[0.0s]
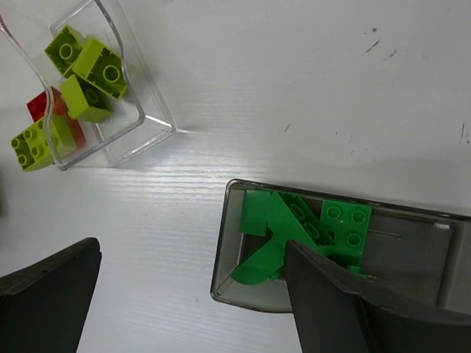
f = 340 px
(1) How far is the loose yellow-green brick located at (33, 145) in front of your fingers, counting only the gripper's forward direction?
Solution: around 14.1 cm
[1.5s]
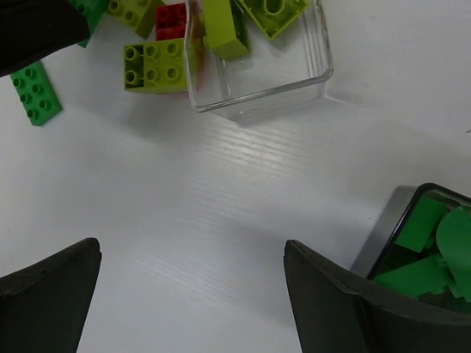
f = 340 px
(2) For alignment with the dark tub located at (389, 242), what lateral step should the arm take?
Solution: 11.0 cm to the right
